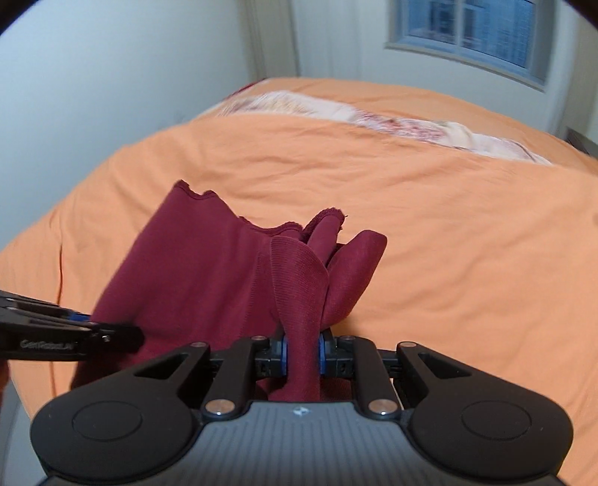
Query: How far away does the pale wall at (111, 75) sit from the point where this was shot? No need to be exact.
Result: Approximately 1082 mm.
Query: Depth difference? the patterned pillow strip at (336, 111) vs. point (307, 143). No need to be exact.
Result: Approximately 84 mm.
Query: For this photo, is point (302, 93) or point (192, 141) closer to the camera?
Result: Point (192, 141).
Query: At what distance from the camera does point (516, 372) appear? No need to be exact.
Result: Approximately 232 mm.
